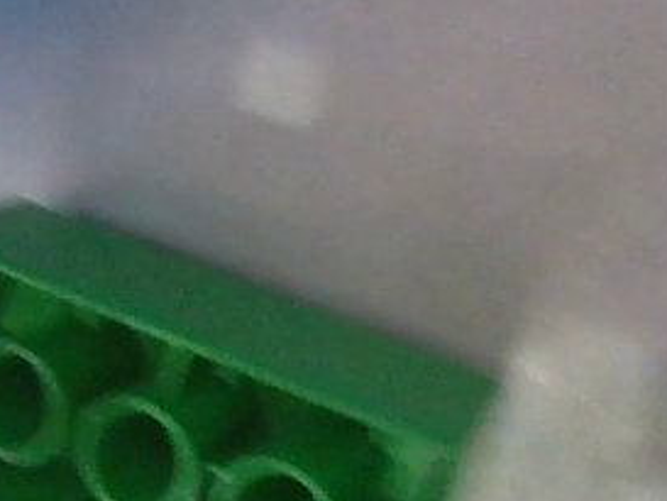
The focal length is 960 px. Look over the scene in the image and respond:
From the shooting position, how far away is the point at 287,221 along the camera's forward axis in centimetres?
11.2

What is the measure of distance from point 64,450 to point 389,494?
0.120 ft

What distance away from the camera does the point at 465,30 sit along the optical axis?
101 millimetres

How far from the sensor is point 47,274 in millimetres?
100

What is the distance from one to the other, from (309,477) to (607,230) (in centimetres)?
3.9

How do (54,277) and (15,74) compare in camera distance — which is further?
(15,74)

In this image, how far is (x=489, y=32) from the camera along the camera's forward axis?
100mm

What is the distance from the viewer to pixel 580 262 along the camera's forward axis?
101 millimetres

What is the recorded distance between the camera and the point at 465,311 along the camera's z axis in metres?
0.107

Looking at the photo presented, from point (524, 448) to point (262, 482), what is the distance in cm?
3.0

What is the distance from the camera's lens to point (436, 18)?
10.1 centimetres

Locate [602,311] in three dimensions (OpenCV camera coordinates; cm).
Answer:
(2.8, 0.6, 10.1)

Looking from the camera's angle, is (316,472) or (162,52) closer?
(316,472)

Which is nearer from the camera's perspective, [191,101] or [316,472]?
[316,472]

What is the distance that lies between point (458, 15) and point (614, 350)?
0.039m

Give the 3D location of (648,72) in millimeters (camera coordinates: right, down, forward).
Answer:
(32, -18, 95)

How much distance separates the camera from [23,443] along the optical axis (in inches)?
4.15

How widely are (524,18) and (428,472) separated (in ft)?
0.152

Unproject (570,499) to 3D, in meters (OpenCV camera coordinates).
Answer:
(0.026, 0.027, 0.107)

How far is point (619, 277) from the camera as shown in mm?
100
